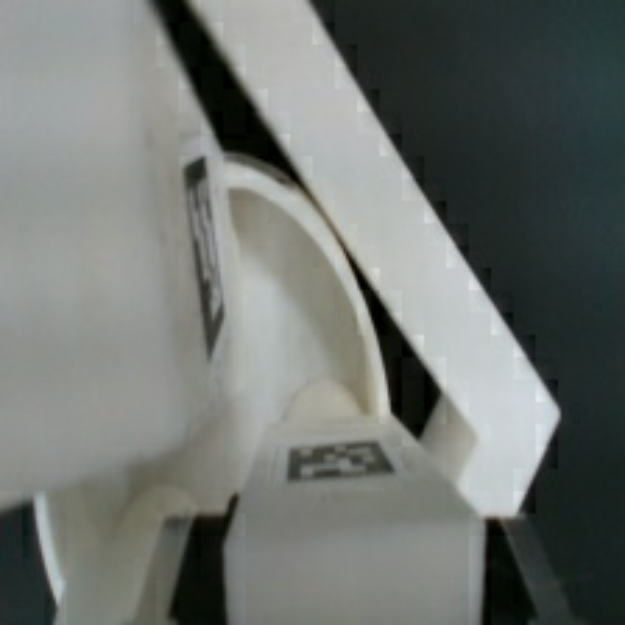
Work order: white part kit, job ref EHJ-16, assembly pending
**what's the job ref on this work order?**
EHJ-16

**Could you estimate how much farther the surface at (606,431) is from the camera than the round seat located at (280,308)? [centimeters]**
2.9 cm

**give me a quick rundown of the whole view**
Close-up of several white parts, including a round piece with a raised rim and an angled bar running along its right side. A blurry white part fills the left, and a blocky white part sits at the bottom centre; both carry black-and-white square-patterned markers. The image is soft and a bit blurry.

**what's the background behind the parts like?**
It's a plain, dark grey-green surface.

**How far does the camera sit from the surface at (297,79)? [centimeters]**
12.0 cm

